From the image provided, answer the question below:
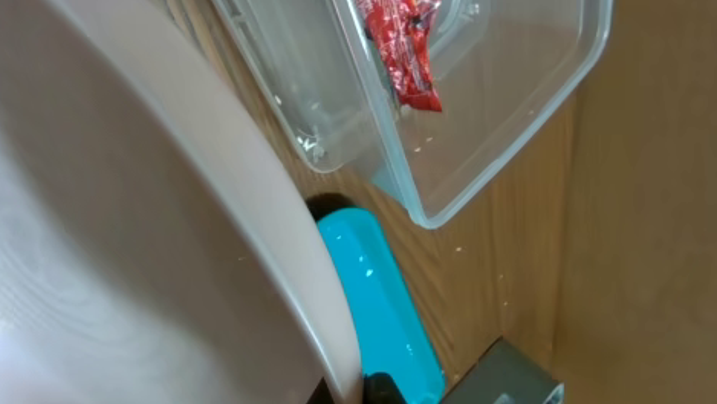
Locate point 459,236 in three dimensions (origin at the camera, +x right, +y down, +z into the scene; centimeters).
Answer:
(10.5, 3.6, 51.8)

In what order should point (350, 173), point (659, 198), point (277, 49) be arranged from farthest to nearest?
point (659, 198) > point (350, 173) > point (277, 49)

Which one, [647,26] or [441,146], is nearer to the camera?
[441,146]

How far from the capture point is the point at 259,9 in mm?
259

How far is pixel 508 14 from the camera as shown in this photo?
1.159 feet

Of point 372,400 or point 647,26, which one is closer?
point 372,400

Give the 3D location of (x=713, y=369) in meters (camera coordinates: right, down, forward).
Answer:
(0.491, 0.232, 0.674)

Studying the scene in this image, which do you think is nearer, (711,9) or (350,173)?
(350,173)

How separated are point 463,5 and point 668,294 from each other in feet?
1.698

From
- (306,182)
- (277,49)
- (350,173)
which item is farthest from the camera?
(350,173)

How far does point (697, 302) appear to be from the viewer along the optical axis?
2.049 ft

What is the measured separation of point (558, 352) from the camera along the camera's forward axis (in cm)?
95.3

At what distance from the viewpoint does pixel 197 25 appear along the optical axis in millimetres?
244

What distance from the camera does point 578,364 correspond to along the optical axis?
36.35 inches

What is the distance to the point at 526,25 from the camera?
34.2 centimetres

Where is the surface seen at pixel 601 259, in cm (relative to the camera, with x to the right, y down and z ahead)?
(34.8, 8.3, 70.7)

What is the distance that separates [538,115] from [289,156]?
0.155 meters

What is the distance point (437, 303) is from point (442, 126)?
0.920 feet

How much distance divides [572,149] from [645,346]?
14.24 inches

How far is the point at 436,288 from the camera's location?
0.532 m

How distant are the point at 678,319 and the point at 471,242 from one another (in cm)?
35.3

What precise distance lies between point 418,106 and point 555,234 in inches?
18.60

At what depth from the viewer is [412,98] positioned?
12.30 inches
